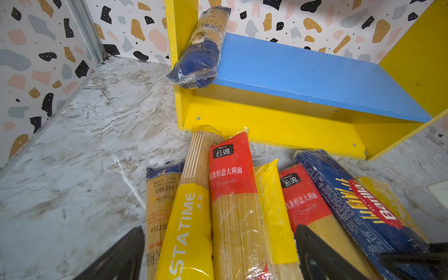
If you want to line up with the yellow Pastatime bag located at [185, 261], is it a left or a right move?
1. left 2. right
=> 1.
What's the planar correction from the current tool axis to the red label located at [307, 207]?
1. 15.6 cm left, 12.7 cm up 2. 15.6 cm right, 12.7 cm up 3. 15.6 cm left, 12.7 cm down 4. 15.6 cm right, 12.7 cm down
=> 4.
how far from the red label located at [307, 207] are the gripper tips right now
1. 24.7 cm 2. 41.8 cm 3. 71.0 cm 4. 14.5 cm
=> 1.
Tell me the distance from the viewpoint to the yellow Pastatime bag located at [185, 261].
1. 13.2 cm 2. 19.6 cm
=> 2.
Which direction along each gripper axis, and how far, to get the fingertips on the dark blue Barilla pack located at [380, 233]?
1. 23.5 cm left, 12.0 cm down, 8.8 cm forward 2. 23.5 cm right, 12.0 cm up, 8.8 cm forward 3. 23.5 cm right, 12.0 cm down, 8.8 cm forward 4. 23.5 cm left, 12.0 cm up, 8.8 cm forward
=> 3.
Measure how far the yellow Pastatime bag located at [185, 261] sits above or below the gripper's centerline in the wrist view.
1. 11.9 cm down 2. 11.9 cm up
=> 1.
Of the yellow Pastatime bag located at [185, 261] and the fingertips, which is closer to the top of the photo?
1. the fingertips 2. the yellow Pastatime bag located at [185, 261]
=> 1.
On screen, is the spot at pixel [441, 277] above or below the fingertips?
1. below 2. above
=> 1.
